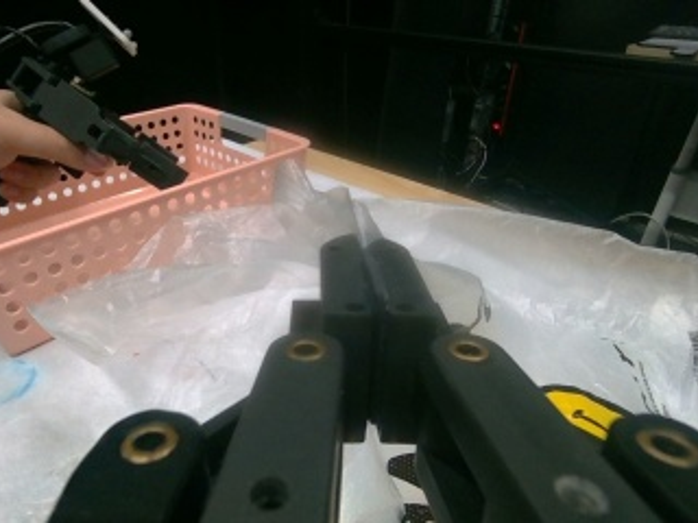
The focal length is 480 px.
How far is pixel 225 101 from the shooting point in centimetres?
132.2

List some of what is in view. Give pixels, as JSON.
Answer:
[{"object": "crumpled clear plastic bag", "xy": [568, 262]}]

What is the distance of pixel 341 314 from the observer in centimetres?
8.0

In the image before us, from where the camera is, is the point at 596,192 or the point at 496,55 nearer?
the point at 496,55

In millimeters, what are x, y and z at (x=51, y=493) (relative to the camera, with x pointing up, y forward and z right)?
(-114, 223, -146)

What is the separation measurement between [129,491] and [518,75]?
2096 mm

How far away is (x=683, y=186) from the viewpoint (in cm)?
143.4

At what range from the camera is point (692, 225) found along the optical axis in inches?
58.14

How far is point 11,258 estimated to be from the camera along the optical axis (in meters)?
0.271

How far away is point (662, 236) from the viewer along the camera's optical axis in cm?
149.4

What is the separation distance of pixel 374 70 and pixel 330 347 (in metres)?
1.490

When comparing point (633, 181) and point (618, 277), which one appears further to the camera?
point (633, 181)

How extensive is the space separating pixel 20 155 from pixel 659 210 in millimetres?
1644

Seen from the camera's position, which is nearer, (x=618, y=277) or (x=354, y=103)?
(x=618, y=277)

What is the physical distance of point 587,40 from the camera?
5.788ft

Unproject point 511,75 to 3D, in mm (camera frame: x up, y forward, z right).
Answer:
(738, 1908, 639)

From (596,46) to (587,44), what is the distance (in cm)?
3.2

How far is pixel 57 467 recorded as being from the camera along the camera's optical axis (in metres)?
0.235
